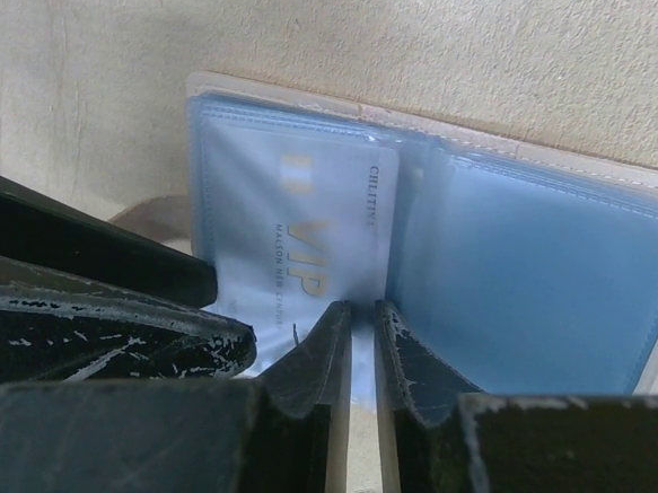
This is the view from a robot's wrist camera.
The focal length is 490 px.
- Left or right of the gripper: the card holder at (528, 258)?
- Right
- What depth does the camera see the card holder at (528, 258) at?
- 117 mm
